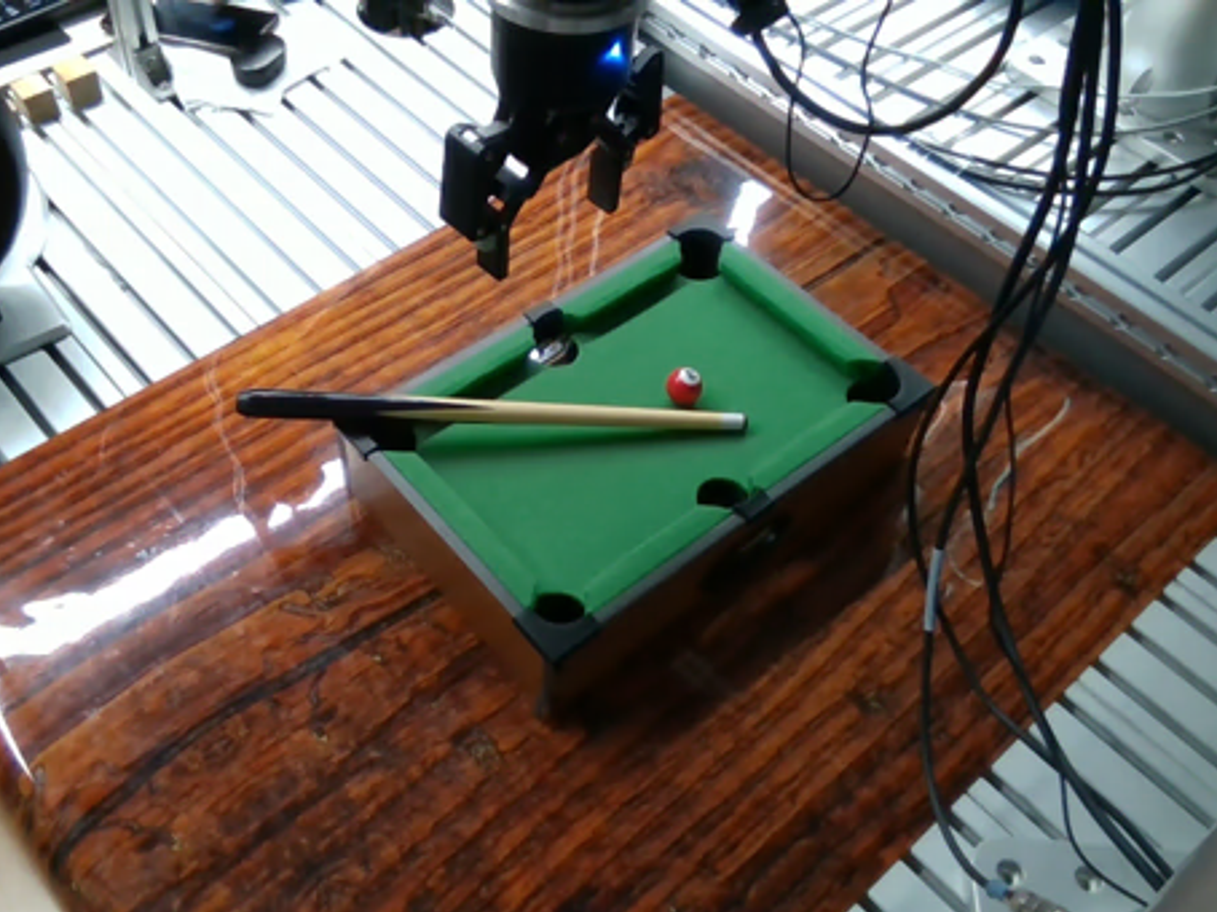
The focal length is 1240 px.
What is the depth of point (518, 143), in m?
0.654
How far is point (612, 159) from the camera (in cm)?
73.0
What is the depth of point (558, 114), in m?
0.658
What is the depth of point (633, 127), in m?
0.723
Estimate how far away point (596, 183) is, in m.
0.754
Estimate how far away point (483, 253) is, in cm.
70.1
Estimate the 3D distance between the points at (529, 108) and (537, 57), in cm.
3.4
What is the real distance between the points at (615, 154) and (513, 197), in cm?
8.7
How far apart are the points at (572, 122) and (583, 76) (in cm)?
5.4
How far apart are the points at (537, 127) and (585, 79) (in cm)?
4.4
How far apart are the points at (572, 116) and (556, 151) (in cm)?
2.1
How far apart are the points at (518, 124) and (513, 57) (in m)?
0.036
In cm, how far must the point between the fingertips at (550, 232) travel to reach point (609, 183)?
4.6
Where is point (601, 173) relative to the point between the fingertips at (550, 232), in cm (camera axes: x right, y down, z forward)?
3.1, -3.6, 0.3
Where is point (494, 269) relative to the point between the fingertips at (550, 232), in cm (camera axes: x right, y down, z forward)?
-3.3, 2.7, -2.6
